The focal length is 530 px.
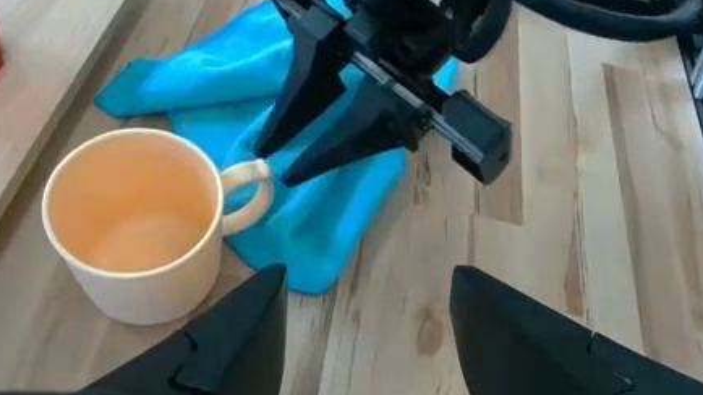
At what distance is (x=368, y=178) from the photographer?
393mm

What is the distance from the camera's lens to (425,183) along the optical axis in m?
0.416

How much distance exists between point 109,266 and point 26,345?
2.46 inches

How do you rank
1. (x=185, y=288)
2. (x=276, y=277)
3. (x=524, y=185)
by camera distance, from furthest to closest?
1. (x=524, y=185)
2. (x=185, y=288)
3. (x=276, y=277)

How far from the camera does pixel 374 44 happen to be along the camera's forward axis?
0.305 meters

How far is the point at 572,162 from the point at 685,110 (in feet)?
0.544

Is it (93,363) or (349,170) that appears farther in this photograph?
(349,170)

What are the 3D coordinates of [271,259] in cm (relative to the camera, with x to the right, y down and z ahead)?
(-5.3, 4.1, 34.6)

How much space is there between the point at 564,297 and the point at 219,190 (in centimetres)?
26.3

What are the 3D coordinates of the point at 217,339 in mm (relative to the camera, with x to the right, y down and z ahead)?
(-19, 20, 73)

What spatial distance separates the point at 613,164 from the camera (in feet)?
1.539

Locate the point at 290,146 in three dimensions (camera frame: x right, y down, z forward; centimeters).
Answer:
(-4.5, -3.8, 38.7)

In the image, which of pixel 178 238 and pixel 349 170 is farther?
pixel 349 170

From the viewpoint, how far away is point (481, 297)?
0.088m

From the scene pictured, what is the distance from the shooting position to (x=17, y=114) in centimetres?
31.9

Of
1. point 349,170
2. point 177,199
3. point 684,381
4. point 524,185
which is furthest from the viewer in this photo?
point 524,185

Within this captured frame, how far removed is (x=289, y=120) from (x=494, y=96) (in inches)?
8.67

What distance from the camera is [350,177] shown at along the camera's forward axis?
391 mm

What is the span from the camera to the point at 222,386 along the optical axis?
6.5 centimetres

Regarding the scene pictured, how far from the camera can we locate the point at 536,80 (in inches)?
19.97

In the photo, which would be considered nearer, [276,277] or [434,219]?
[276,277]

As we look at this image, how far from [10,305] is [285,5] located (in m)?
0.245

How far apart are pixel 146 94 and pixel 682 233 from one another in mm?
445
